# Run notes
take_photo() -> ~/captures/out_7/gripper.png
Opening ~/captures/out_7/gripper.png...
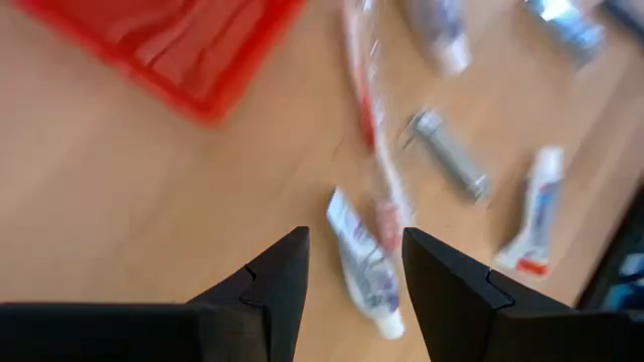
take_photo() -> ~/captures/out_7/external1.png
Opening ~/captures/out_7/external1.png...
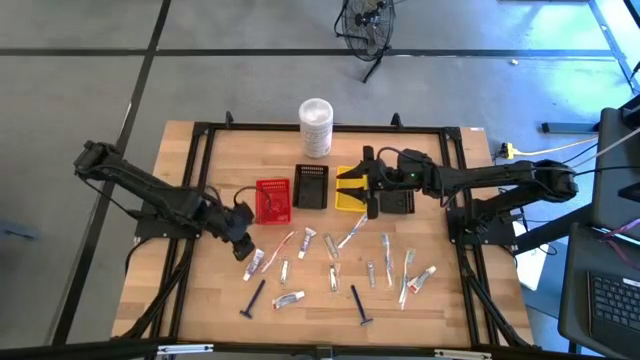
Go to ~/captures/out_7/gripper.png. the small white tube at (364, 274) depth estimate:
0.20 metres
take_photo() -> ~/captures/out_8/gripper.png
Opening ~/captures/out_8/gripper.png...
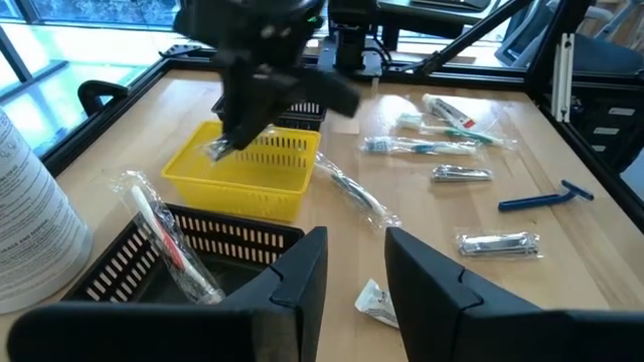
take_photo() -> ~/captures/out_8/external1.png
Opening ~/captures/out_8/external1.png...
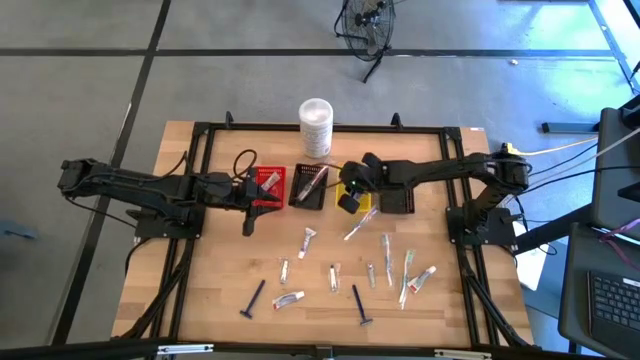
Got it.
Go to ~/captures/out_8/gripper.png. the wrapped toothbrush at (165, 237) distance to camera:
0.28 metres
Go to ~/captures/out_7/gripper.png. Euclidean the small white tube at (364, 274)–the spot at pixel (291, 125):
0.10 metres
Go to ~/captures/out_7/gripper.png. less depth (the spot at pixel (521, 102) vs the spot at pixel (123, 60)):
the spot at pixel (123, 60)
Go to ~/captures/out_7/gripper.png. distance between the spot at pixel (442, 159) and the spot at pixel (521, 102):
0.09 metres
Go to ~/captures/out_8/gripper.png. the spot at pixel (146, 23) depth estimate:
3.10 metres
